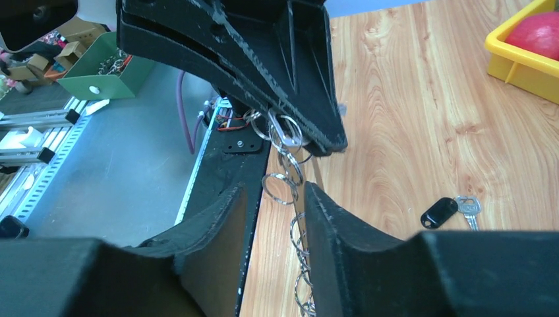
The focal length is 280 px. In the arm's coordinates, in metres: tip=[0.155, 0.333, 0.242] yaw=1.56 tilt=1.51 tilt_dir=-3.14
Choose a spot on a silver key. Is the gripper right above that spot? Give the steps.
Silver key: at (469, 203)
Where the gripper would land: (320, 285)
Error right in the picture ≈ 0.183 m
Error up in the picture ≈ 0.079 m
Picture right, in the arm's axes = (cos(yaw), sin(yaw)) = (cos(1.56), sin(1.56)) = (0.011, 1.000)
Picture up, in the arm's axes = (-sin(yaw), cos(yaw)) = (-1.000, 0.011)
Move = error right × picture right + error up × picture up = 0.183 × (0.011, 1.000) + 0.079 × (-1.000, 0.011) = (-0.077, 0.184) m
Goal = tip + move = (0.155, 0.333) + (-0.077, 0.184) = (0.078, 0.517) m
Length of the move = √((-0.077)² + 0.184²) = 0.199 m
Lined up (within 0.02 m)? 0.199 ≥ 0.02, so no
